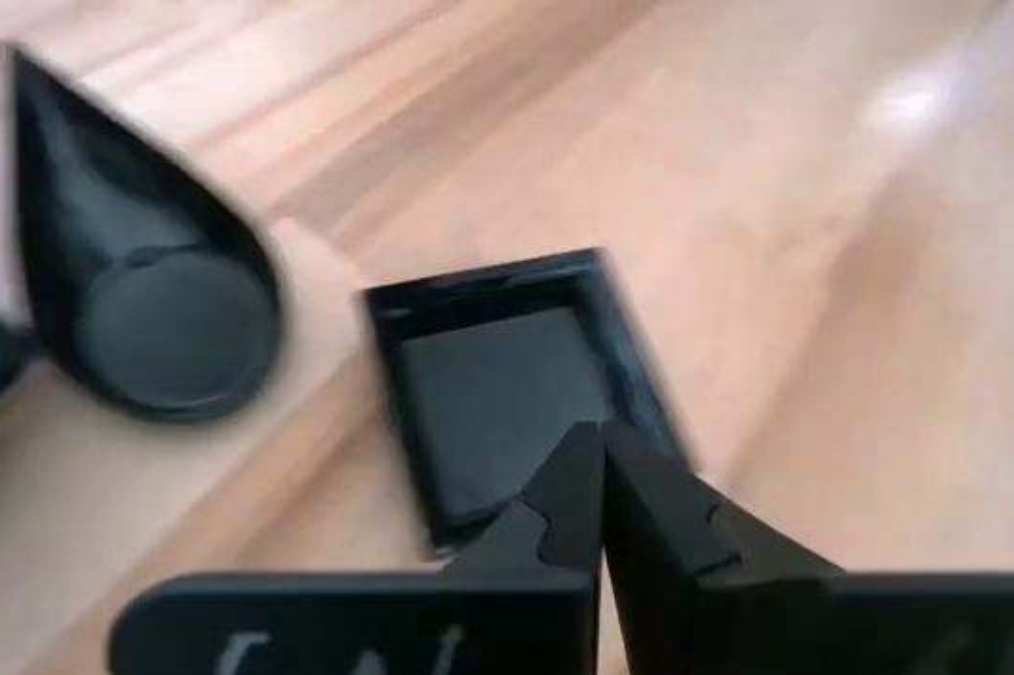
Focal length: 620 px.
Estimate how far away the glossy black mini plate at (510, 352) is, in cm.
14.9
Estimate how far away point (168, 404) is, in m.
0.133
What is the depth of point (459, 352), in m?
0.150
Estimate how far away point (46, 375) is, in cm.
13.4
